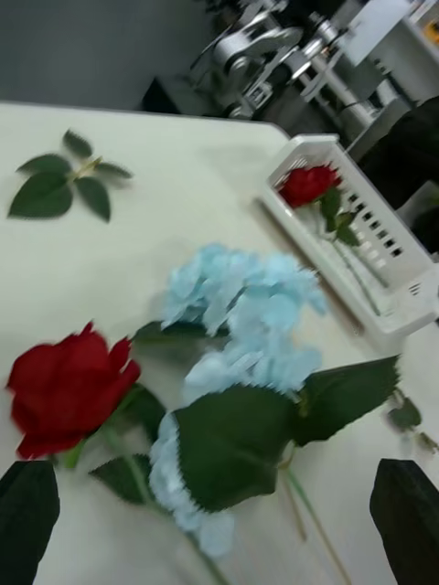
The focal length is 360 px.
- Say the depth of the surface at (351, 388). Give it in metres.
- It's roughly 0.247 m from the lens.
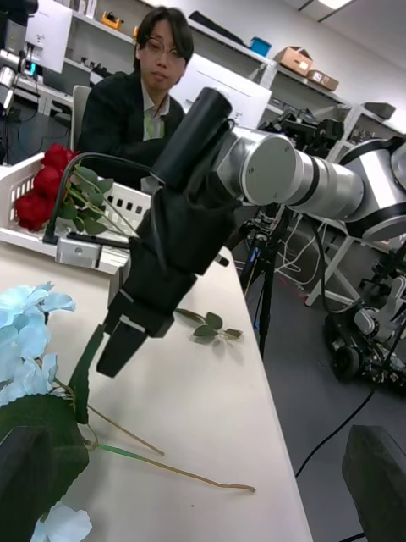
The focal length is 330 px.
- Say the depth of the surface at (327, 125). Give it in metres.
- It's roughly 1.017 m from the lens.
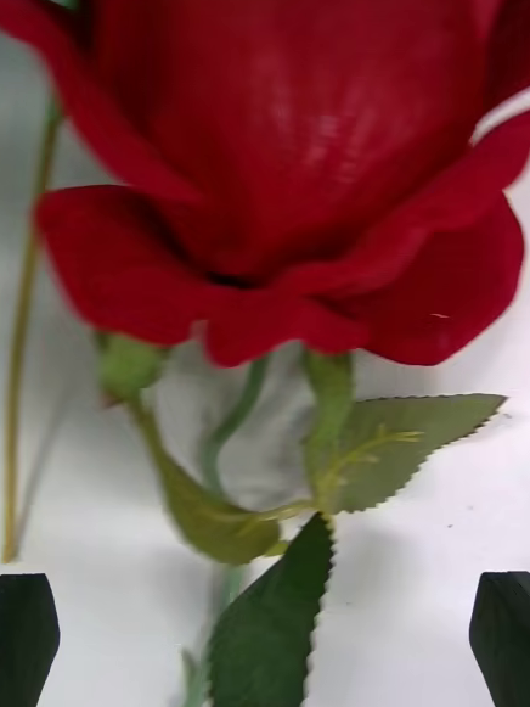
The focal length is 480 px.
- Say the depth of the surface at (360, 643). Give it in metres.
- It's roughly 0.139 m from the lens.
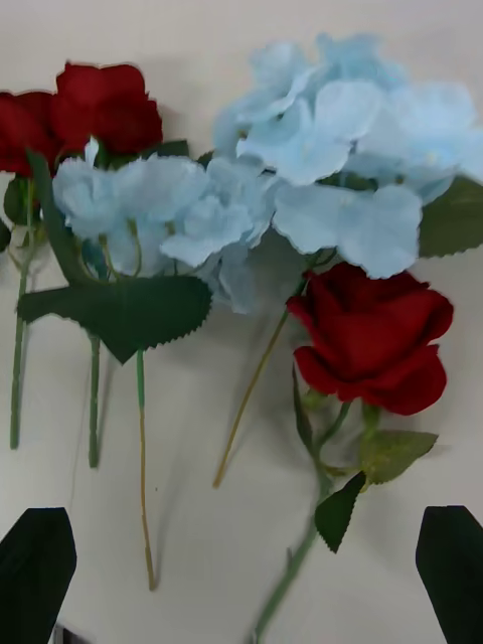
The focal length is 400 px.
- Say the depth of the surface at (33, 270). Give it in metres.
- It's roughly 0.368 m from the lens.
